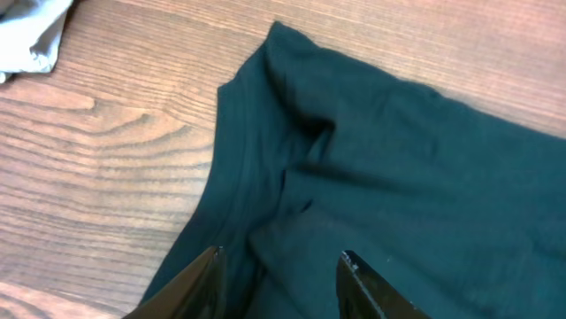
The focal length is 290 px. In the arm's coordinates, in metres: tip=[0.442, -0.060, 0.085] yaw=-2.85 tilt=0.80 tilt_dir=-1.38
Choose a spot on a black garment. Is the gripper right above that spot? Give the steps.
Black garment: pixel (364, 167)
Where the gripper would land: (267, 261)
Gap right in the picture ≈ 0.067 m
Gap up in the picture ≈ 0.064 m
Picture right, in the arm's axes = (cos(yaw), sin(yaw)) = (cos(-2.85), sin(-2.85)) = (-0.958, -0.287)
Picture up, in the arm's axes = (-sin(yaw), cos(yaw)) = (0.287, -0.958)
Move = gap right × picture right + gap up × picture up = 0.067 × (-0.958, -0.287) + 0.064 × (0.287, -0.958) = (-0.046, -0.081) m
New position = tip + move = (0.442, -0.060) + (-0.046, -0.081) = (0.396, -0.141) m
Distance to move = √((-0.046)² + (-0.081)²) = 0.093 m
Lined up (within 0.02 m)? 0.093 ≥ 0.02, so no
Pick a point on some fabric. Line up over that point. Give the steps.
Fabric: pixel (32, 18)
Where the gripper would land: (267, 261)
Gap right in the picture ≈ -0.162 m
Gap up in the picture ≈ 0.149 m
Picture right, in the arm's axes = (cos(yaw), sin(yaw)) = (cos(-2.85), sin(-2.85)) = (-0.958, -0.287)
Picture up, in the arm's axes = (-sin(yaw), cos(yaw)) = (0.287, -0.958)
Move = gap right × picture right + gap up × picture up = -0.162 × (-0.958, -0.287) + 0.149 × (0.287, -0.958) = (0.198, -0.096) m
New position = tip + move = (0.442, -0.060) + (0.198, -0.096) = (0.640, -0.156) m
Distance to move = √(0.198² + (-0.096)²) = 0.220 m
Lined up to begin with (within 0.02 m)? 0.220 ≥ 0.02, so no
